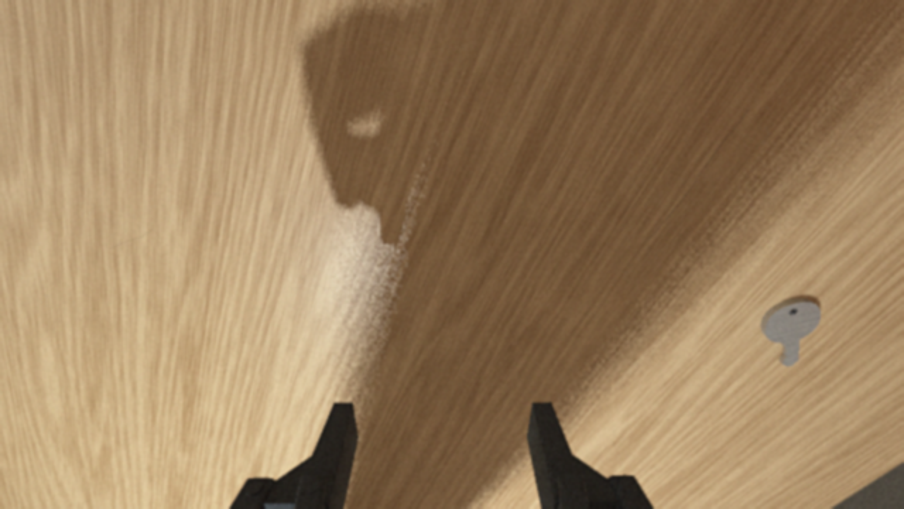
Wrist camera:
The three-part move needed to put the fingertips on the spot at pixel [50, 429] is 24.5 centimetres left, 9.9 centimetres down and 7.4 centimetres forward.
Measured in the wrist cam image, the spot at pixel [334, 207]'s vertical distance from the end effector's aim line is 5.1 centimetres up.
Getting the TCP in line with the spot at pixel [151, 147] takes 11.7 centimetres left and 7.6 centimetres up.
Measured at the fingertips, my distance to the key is 18.3 centimetres.
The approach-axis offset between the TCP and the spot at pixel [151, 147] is 7.2 centimetres.
